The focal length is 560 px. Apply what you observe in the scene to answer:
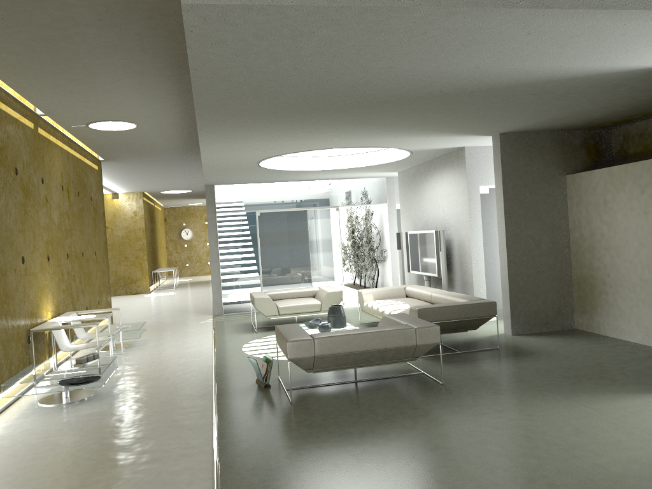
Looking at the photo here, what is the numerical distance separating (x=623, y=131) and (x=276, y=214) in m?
6.70

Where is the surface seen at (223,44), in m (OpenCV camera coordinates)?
(-0.62, -1.22, 3.43)

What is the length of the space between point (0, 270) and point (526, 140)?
6478mm

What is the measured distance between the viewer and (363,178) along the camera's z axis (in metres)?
12.3

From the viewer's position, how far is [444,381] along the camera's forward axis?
5.51m

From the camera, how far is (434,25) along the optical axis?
11.0ft

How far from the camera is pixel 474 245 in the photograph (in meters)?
8.56

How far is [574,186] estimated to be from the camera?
753cm

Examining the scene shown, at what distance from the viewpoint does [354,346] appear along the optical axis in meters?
5.21

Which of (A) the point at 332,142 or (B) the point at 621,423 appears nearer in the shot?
(B) the point at 621,423

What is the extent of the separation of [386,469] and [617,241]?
4737mm

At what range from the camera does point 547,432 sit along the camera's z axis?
13.2 ft

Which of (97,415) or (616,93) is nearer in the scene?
(97,415)

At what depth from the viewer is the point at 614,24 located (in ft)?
11.6

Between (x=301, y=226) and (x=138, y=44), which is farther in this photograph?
(x=301, y=226)

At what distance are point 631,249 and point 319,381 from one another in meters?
3.95

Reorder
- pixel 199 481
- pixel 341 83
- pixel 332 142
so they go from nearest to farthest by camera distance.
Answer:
pixel 199 481 → pixel 341 83 → pixel 332 142

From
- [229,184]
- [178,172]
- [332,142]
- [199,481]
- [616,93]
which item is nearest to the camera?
[199,481]

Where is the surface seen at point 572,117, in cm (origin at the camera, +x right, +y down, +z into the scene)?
(292, -150, 669)

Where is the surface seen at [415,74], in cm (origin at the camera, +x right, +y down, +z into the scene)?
(69, -132, 437)

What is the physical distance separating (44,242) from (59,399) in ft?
7.71

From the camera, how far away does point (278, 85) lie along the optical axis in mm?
4438

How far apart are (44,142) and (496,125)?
19.3ft
